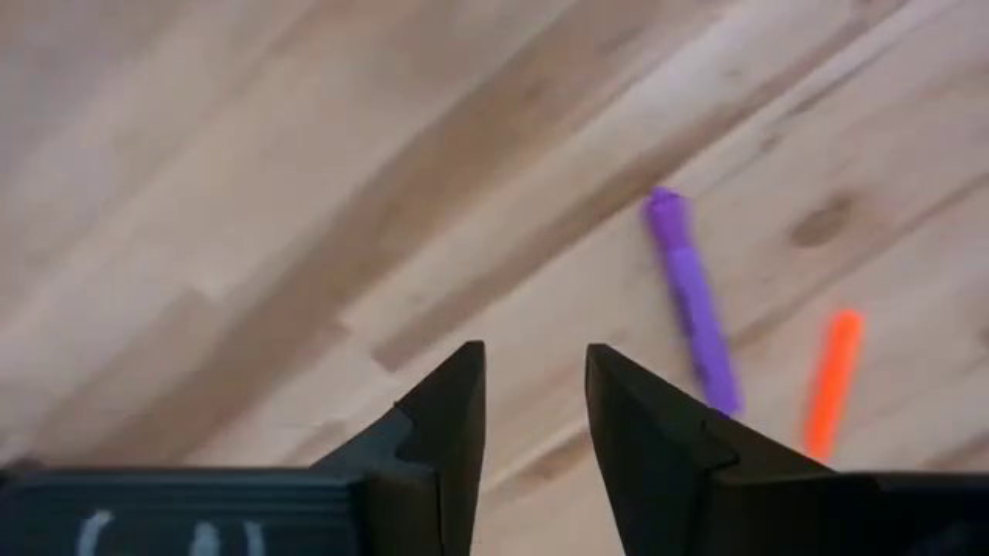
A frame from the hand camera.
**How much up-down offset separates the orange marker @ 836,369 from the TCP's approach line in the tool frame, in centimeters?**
7.8 down

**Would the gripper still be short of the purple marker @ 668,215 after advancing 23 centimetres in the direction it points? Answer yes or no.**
No.

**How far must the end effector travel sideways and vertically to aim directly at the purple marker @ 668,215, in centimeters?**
7.2 right, 0.4 up

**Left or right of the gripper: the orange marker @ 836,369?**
right

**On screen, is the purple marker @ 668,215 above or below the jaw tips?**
Above.

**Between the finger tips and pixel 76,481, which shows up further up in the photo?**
The finger tips.

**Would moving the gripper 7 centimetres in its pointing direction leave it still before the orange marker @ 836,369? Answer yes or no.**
Yes.

